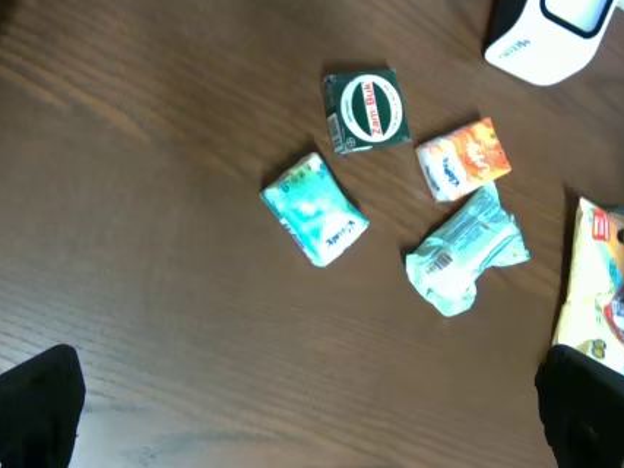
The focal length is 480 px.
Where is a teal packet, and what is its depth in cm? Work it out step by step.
Position in the image: (323, 221)
Edges: (287, 172), (345, 247)
Size in the image = √((345 - 287)² + (247 - 172)²) = 95 px
Physical size ≈ 7.4 cm
Distance from the camera = focal length × physical size / size in the image = 480 × 7.4 / 95 = 37.4 cm
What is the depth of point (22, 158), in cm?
32.1
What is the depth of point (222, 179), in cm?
36.8
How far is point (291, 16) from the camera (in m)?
0.399
